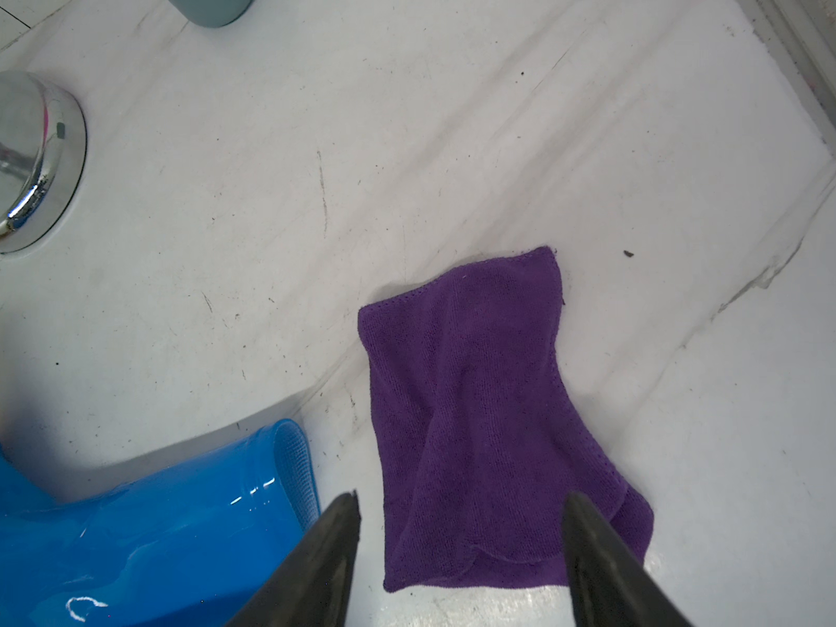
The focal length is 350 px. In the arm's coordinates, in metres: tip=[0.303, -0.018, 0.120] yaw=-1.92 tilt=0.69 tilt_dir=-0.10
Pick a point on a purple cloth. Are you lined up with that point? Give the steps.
Purple cloth: pixel (472, 407)
Where the gripper would land if lowered vertically: (497, 455)
Gap right in the picture ~ -0.013 m
Gap up in the picture ~ 0.022 m
Picture right, in the arm's axes = (cos(yaw), sin(yaw)) = (cos(-1.92), sin(-1.92)) = (-0.342, -0.940)
Picture up, in the arm's axes = (-sin(yaw), cos(yaw)) = (0.940, -0.342)
Move = gap right * picture right + gap up * picture up = -0.013 * (-0.342, -0.940) + 0.022 * (0.940, -0.342) = (0.025, 0.005) m
Goal = tip + move = (0.303, -0.018) + (0.025, 0.005) = (0.328, -0.013) m
Length of the move = sqrt(0.025**2 + 0.005**2) = 0.025 m
Lined up (within 0.02 m)? 0.025 >= 0.02, so no
